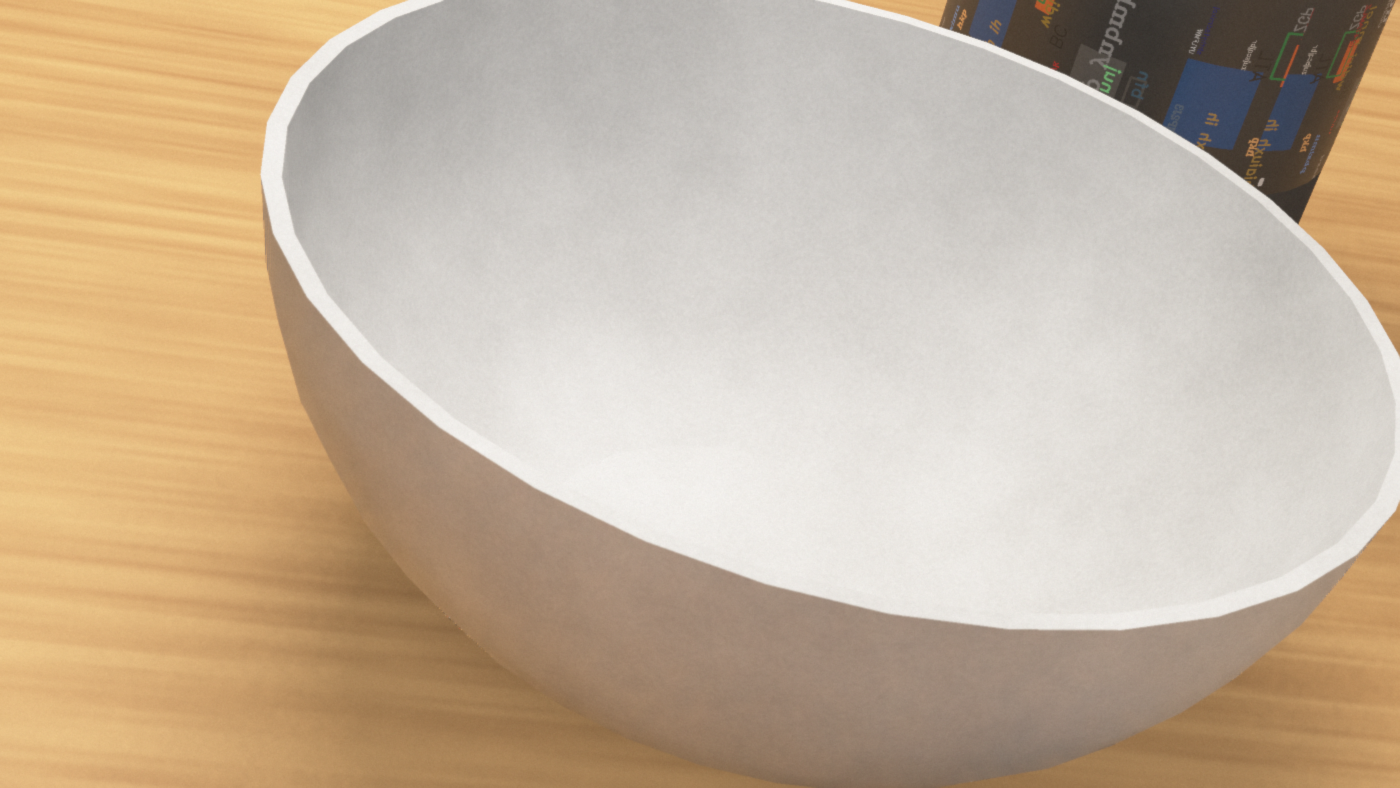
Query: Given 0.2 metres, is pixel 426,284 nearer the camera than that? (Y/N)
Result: N
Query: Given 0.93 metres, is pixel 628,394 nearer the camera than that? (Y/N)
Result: Y
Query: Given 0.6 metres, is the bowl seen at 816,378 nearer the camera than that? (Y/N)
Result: Y
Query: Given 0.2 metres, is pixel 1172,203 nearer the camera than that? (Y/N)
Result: N
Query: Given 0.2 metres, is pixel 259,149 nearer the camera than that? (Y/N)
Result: N
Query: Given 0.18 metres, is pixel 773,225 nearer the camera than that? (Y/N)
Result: N
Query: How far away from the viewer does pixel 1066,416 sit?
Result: about 0.435 metres
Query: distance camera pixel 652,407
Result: about 0.438 metres
